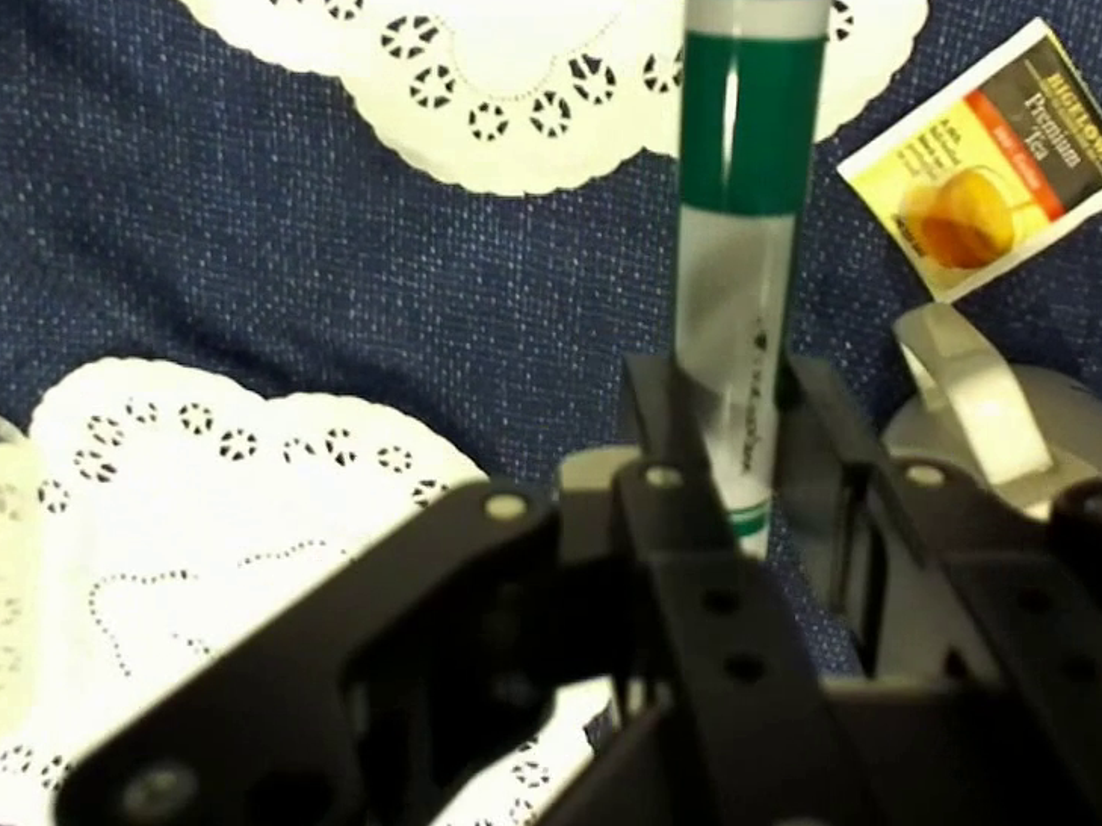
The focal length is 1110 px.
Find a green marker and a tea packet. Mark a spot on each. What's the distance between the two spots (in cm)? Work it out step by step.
Green marker: at (741, 247), depth ≈ 15.3 cm
Tea packet: at (984, 162), depth ≈ 31.0 cm
Gap across the image ≈ 10.4 cm
Depth gap = 31.0 - 15.3 = 15.7 cm
Total distance = √(gap across the image² + depth gap²) = √(10.4² + 15.7²) = 18.8 cm
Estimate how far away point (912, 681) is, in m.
0.098
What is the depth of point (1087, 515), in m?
0.118
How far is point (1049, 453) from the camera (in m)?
0.263
